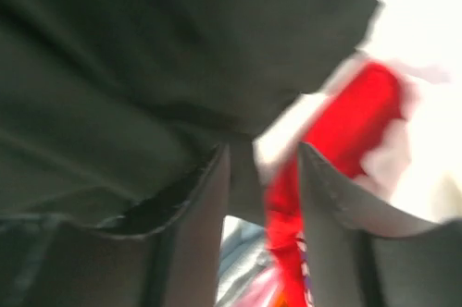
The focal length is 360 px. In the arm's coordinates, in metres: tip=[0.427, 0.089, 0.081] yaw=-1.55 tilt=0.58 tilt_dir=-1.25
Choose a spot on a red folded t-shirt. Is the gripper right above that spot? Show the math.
Red folded t-shirt: pixel (356, 113)
Spot straight below the gripper: (202, 78)
Offset right in the image ≈ 0.110 m
Offset up in the image ≈ -0.067 m
Image right, in the arm's axes = (cos(yaw), sin(yaw)) = (cos(-1.55), sin(-1.55)) = (0.021, -1.000)
Image up, in the arm's axes = (-sin(yaw), cos(yaw)) = (1.000, 0.021)
Move = offset right * image right + offset up * image up = 0.110 * (0.021, -1.000) + (-0.067) * (1.000, 0.021) = (-0.065, -0.111) m
Target = tip + move = (0.427, 0.089) + (-0.065, -0.111) = (0.362, -0.022) m
Length of the move = sqrt((-0.065)^2 + (-0.111)^2) = 0.129 m
Lined up (within 0.02 m)? 0.129 >= 0.02, so no
